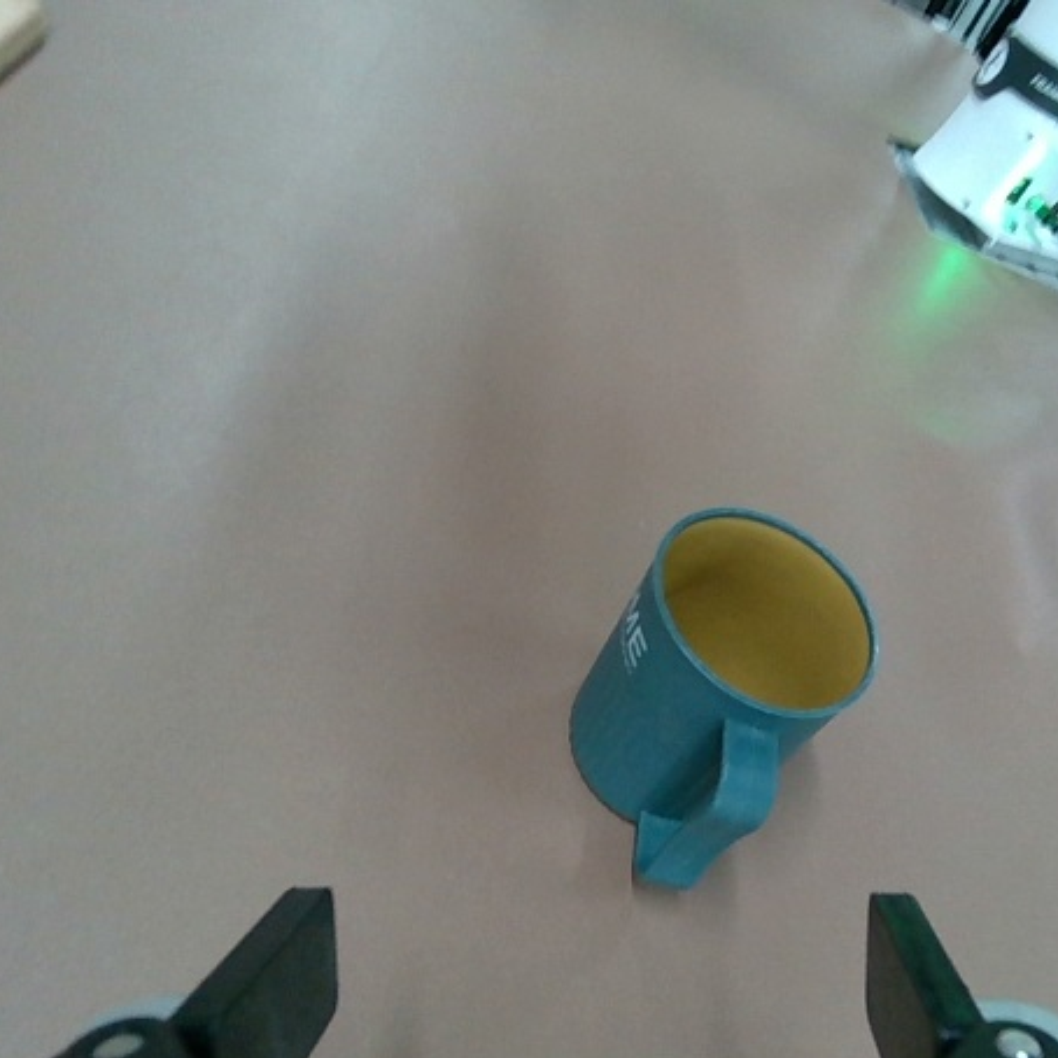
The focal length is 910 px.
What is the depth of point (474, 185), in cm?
56.3
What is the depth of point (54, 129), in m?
0.440
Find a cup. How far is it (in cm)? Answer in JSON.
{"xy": [739, 646], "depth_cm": 32.6}
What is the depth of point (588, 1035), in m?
0.276
